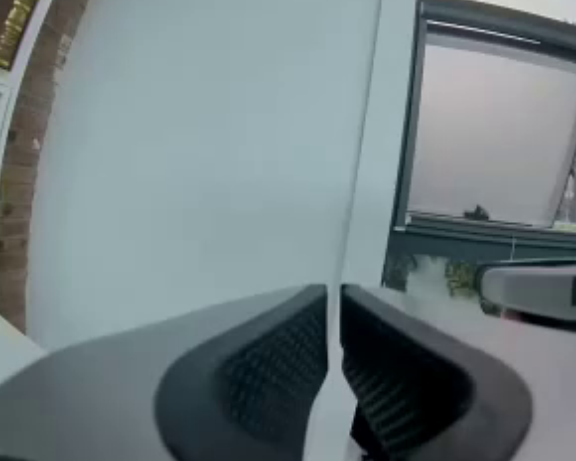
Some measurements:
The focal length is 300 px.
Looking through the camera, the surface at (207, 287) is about 0.800 metres away.
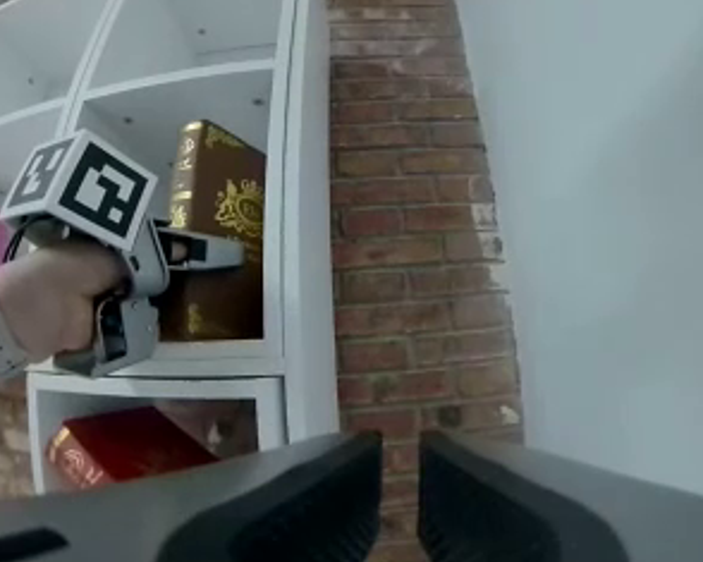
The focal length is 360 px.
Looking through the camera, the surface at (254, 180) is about 0.377 metres away.
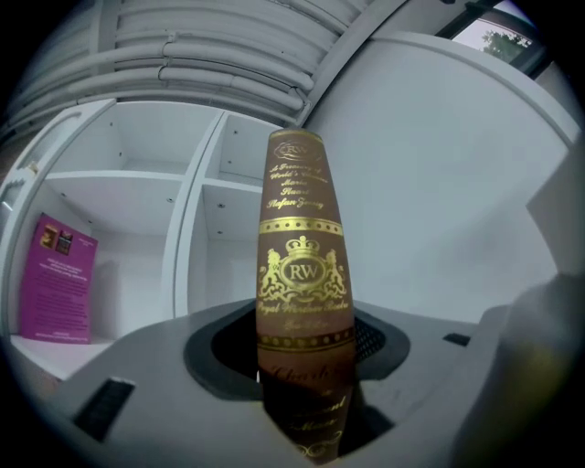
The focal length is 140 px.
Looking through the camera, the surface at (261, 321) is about 0.065 metres away.
